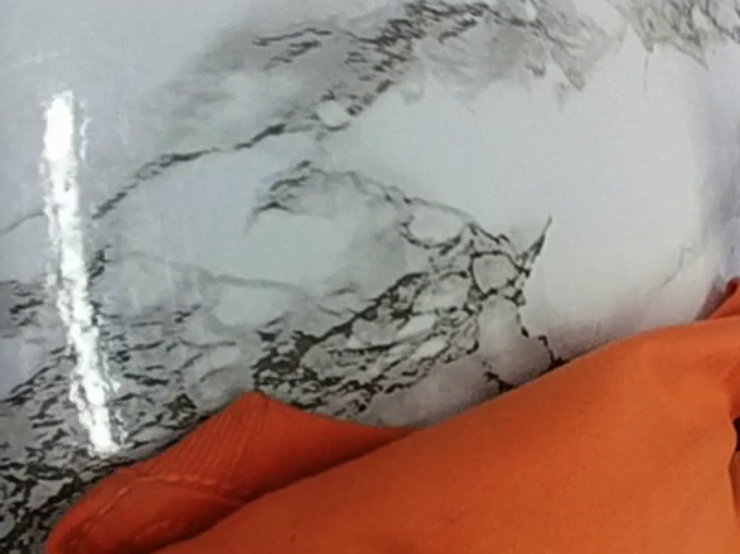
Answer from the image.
The surface at (525, 57) sits 0.14 meters from the camera.
The image puts the surface at (183, 496) at a depth of 0.09 meters.
The actual distance between the surface at (435, 210) and the surface at (183, 496) is close to 0.07 meters.
